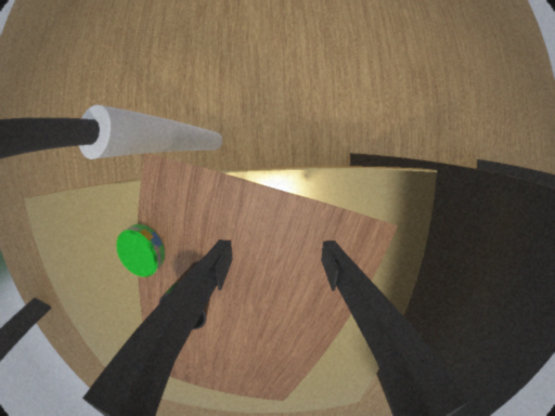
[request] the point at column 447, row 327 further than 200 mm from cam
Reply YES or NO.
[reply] YES.
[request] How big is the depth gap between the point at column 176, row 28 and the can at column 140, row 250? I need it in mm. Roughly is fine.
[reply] 511 mm.
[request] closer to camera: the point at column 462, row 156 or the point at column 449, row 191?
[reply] The point at column 449, row 191.
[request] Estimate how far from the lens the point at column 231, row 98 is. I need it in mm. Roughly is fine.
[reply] 918 mm.
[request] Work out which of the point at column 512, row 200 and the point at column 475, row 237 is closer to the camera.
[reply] The point at column 512, row 200.
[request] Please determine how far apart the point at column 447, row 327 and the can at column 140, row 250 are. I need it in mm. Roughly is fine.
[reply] 641 mm.
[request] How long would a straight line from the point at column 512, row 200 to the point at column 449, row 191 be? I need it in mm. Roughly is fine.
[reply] 171 mm.
